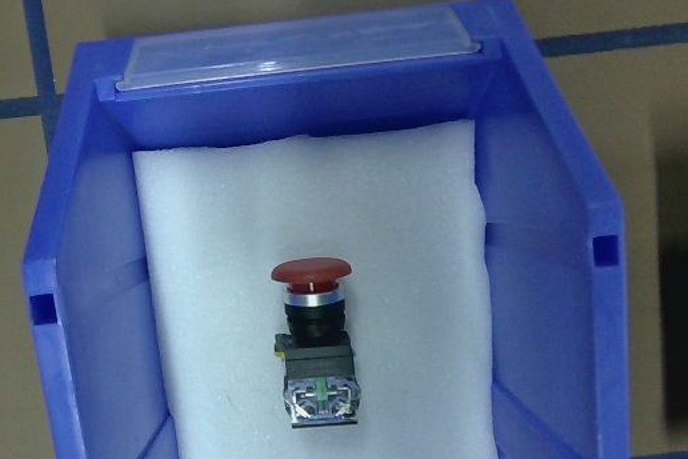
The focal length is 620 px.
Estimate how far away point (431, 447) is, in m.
0.328
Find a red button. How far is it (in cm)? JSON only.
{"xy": [314, 274], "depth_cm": 28.0}
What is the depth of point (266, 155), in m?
0.307
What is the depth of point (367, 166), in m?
0.308
